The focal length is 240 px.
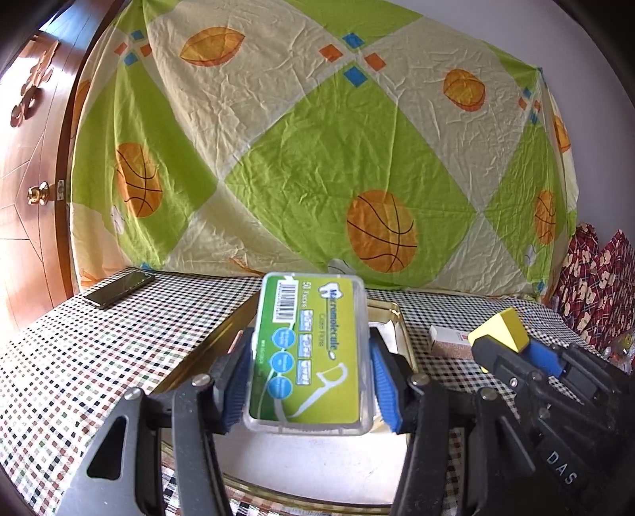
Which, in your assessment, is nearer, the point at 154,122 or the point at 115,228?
the point at 154,122

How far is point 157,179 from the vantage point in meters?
0.394

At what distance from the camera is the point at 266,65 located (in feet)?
1.089

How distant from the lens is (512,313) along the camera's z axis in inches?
4.30

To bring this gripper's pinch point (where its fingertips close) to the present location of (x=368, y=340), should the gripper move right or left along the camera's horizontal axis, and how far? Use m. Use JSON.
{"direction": "right", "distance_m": 0.026}

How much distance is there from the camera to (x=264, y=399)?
0.280ft

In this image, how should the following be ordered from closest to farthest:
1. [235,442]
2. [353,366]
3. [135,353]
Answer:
[353,366] < [235,442] < [135,353]

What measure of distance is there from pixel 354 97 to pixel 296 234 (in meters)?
0.292

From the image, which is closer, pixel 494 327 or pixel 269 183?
pixel 494 327

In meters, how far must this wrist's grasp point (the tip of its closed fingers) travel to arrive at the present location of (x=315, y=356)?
0.035

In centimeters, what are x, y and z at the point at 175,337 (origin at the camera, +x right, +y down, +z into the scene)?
(-17.7, 8.6, 27.4)

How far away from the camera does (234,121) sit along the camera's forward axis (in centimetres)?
36.6

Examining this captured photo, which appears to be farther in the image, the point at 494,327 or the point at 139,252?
the point at 139,252

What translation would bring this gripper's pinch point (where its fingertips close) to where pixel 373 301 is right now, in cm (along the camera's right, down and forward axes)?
(9.0, 0.9, 20.7)

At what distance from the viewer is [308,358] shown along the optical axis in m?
0.095

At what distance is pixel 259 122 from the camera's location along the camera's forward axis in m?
0.371

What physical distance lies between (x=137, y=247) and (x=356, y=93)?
549 mm

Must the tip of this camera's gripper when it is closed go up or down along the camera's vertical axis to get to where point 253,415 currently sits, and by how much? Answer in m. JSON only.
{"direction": "down", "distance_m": 0.022}

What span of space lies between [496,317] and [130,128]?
24.89 inches

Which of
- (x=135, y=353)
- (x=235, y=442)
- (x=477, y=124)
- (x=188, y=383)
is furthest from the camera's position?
(x=477, y=124)

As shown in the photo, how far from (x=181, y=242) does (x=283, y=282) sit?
0.416m

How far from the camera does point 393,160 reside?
405 mm

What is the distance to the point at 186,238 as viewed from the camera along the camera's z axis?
44.6 cm

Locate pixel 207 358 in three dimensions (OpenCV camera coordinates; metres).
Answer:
(-0.096, 0.081, 0.201)

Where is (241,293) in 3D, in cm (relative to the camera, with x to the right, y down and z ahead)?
(-12.6, 4.1, 43.0)

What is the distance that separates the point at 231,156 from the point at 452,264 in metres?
0.511

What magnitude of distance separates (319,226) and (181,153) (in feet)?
1.037
